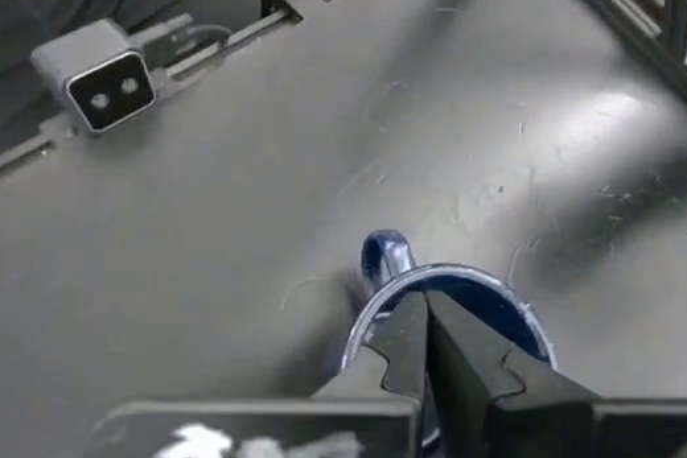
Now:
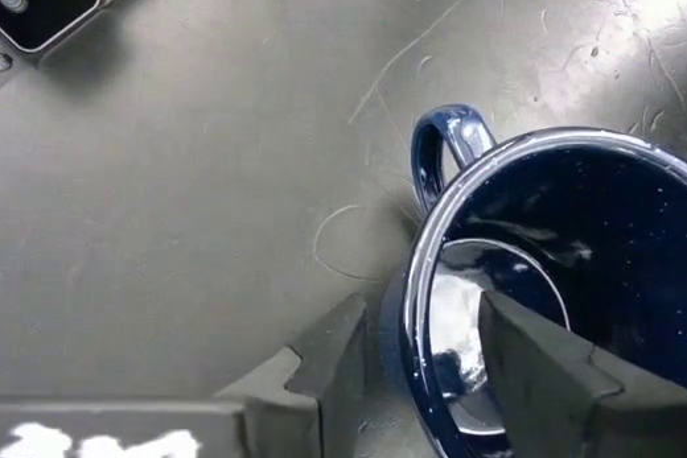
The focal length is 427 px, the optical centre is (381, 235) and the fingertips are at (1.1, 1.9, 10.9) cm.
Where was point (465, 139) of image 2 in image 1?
[394, 261]
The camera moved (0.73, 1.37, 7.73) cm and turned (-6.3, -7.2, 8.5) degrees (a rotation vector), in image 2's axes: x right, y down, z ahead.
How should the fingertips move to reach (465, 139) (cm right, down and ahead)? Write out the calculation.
In image 1: (394, 261)
Lens distortion: small
Corrected for the turn = (394, 261) rotated by (6.3, 7.2, -8.5) degrees = (448, 208)
Disparity in y = 208 − 139 = 69 px
Pixels from centre = 208 − 235 = -27 px
Depth = (focal length × move down − pixels from centre × move ahead) / disparity = (427 × 1.37 − (-27) × 7.73) / 69 = (584.99 − (-208.71)) / 69 = 793.7 / 69 = 11.5 cm
Right of the camera = (x − centre x) × depth / focal length = (465 − 381) × 11.5 / 427 = 2.3 cm
Down from the camera = (y − centre y) × depth / focal length = (139 − 235) × 11.5 / 427 = -2.6 cm
Offset = (right, down, depth) − fingertips = (2.3, -2.6, 11.5) − (1.1, 1.9, 10.9) = (1.2, -4.5, 0.6) cm
Would closing now pinch that exact spot? no
